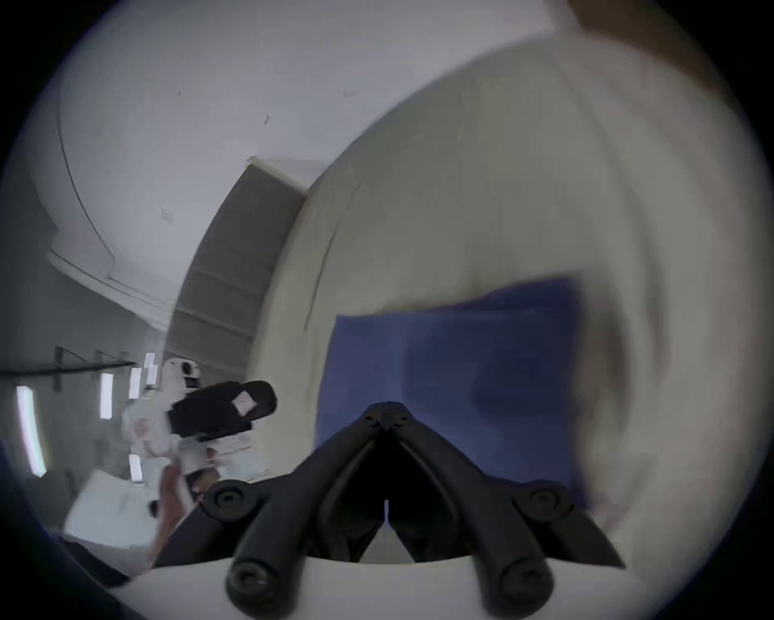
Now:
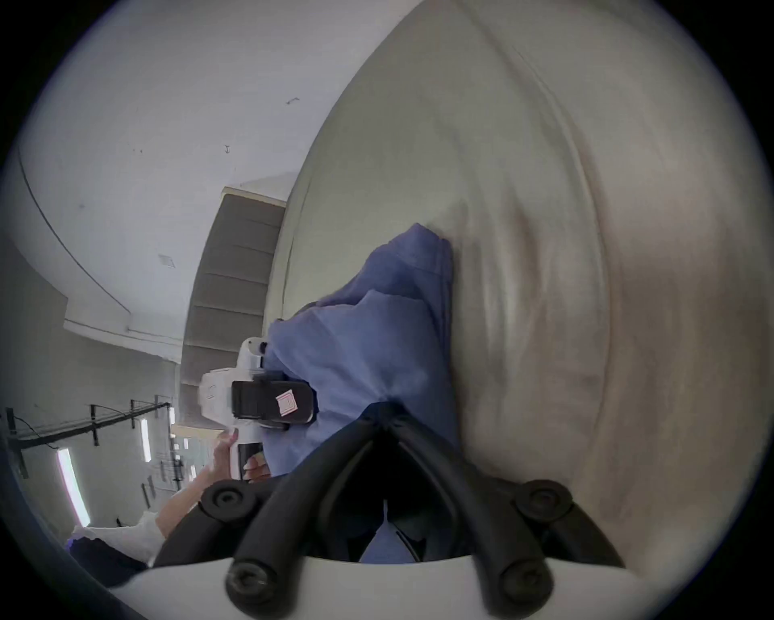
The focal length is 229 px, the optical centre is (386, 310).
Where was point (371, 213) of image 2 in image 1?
[486, 241]
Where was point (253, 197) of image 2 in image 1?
[276, 176]
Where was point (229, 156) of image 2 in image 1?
[265, 126]
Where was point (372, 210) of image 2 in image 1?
[487, 238]
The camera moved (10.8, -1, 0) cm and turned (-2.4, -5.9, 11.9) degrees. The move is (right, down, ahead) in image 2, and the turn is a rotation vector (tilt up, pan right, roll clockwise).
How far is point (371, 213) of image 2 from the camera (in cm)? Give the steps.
Same point in image 1: (486, 241)
Lens distortion: too large to triangulate
Depth ≈ 17.9 cm
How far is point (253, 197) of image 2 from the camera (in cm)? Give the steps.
Same point in image 1: (276, 176)
Lens distortion: too large to triangulate
Depth ≈ 99.9 cm
